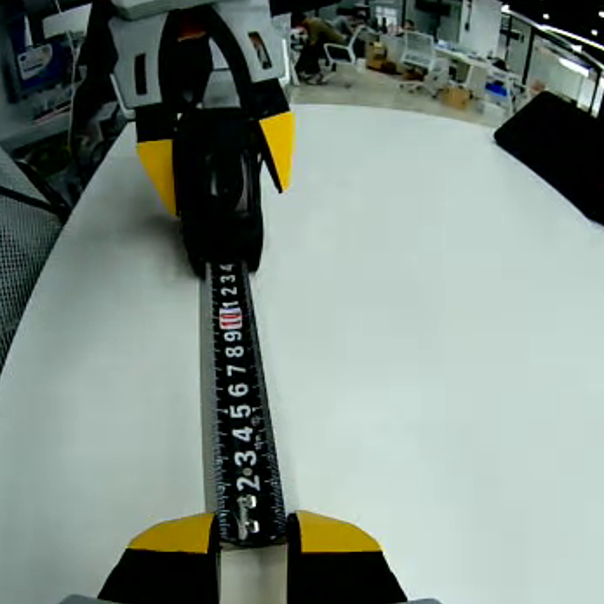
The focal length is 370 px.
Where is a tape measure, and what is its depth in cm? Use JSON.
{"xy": [244, 456], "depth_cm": 13.1}
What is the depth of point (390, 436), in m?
0.148
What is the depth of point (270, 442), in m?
0.136
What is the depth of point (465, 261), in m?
0.223
